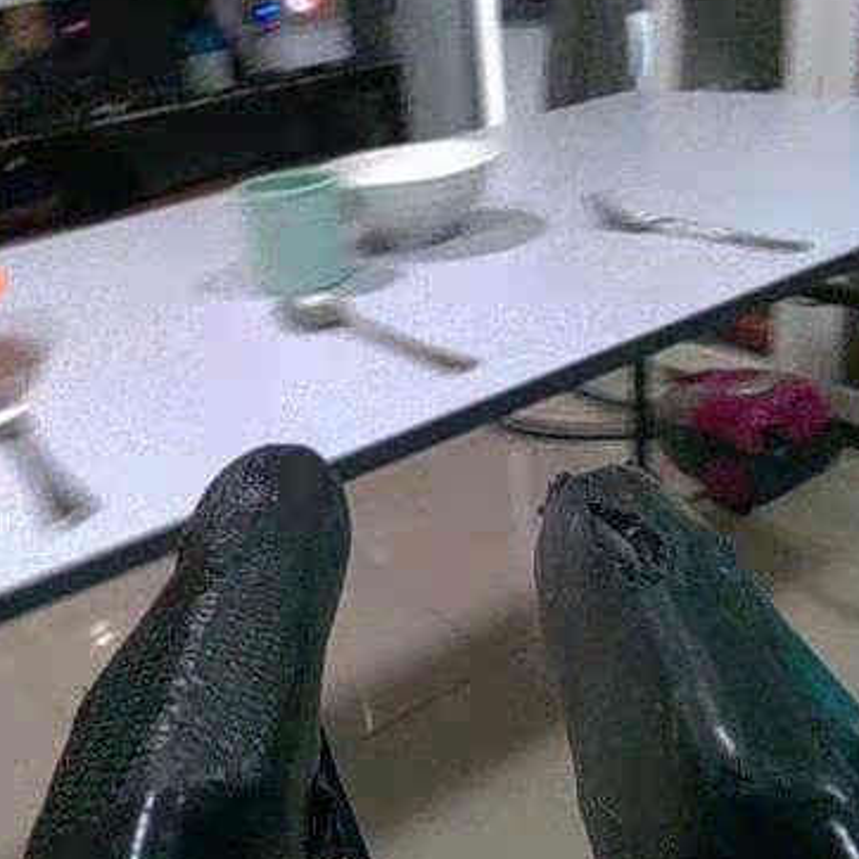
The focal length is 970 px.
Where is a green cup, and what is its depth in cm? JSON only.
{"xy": [295, 210], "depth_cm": 64.7}
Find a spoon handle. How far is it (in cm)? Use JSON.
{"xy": [437, 357], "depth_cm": 53.5}
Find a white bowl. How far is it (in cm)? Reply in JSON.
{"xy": [416, 191], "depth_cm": 70.7}
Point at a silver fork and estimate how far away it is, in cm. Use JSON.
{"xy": [665, 226], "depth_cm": 70.3}
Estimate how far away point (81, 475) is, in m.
0.464
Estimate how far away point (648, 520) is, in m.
0.081
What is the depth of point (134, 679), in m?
0.066
